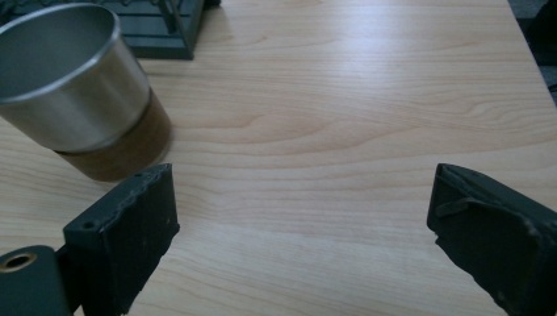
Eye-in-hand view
How far off is the point at x=373, y=16 from whoever took this picture?
[a] 0.063 meters
[b] 0.267 meters
[c] 0.549 meters
[d] 0.130 meters
Answer: b
Which one is less deep in the scene, the point at x=336, y=40 or the point at x=415, y=224?
[a] the point at x=336, y=40
[b] the point at x=415, y=224
Answer: b
distance the point at x=373, y=16 and the point at x=242, y=227
[a] 0.115 meters
[b] 0.229 meters
Answer: b
Please report the distance between the lens and the point at x=414, y=267.
[a] 0.207 meters
[b] 0.102 meters
[c] 0.295 meters
[d] 0.145 meters
Answer: d
the point at x=242, y=227 further than 0.1 meters from cam
[a] No
[b] Yes
Answer: b
